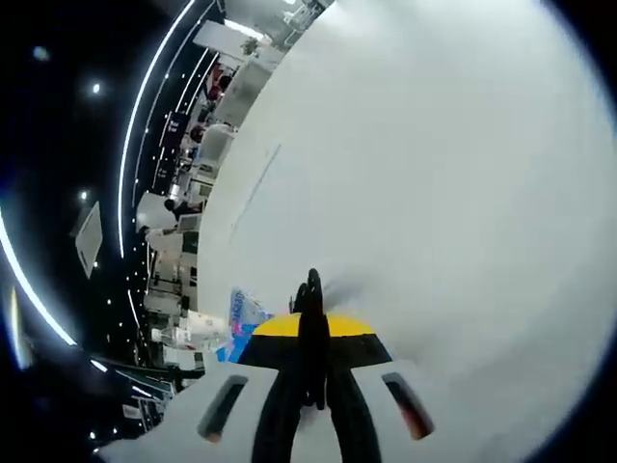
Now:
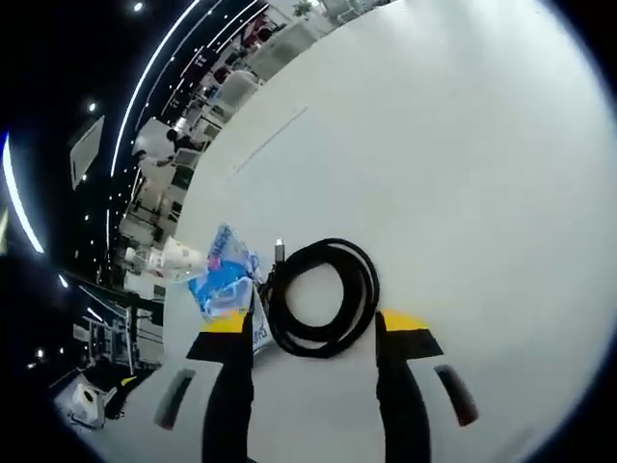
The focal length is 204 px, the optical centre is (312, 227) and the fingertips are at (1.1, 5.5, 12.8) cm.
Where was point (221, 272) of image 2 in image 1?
[244, 337]
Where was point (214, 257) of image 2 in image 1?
[235, 322]
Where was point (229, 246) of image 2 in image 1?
[246, 310]
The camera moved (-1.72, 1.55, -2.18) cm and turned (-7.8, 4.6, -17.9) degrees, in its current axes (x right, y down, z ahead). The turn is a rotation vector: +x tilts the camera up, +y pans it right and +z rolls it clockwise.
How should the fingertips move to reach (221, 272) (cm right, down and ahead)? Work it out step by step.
Same point in image 1: (244, 337)
Lens distortion: too large to triangulate
Depth by eye ≈ 25.8 cm
Right of the camera ≈ -12.6 cm
Down from the camera ≈ 6.2 cm
From the fingertips = (right, down, depth) − fingertips = (-12.6, 6.2, 25.8) − (1.1, 5.5, 12.8) = (-13.7, 0.7, 13.0) cm
Would the fingertips close on that exact spot? no
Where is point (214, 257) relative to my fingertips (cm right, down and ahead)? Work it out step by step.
Same point in image 1: (235, 322)
Lens distortion: too large to triangulate
Depth by eye ≈ 30.5 cm
Right of the camera ≈ -16.0 cm
Down from the camera ≈ 4.8 cm
From the fingertips = (right, down, depth) − fingertips = (-16.0, 4.8, 30.5) − (1.1, 5.5, 12.8) = (-17.1, -0.7, 17.7) cm
Would the fingertips close on that exact spot? no
